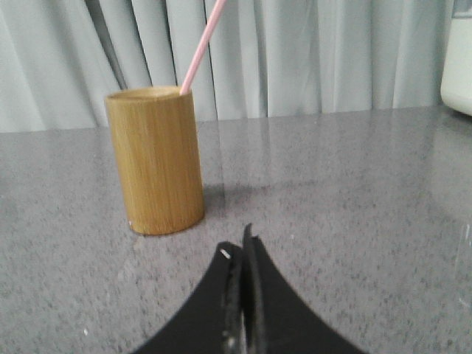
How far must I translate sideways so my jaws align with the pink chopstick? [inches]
left by 0.8 inches
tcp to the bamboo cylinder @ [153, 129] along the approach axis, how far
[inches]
8.3 inches
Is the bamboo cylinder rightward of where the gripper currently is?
no
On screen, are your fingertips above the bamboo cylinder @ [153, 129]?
no
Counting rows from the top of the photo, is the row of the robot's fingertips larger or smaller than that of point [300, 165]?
larger
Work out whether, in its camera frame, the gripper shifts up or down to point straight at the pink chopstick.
up
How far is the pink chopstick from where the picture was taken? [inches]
12.9 inches
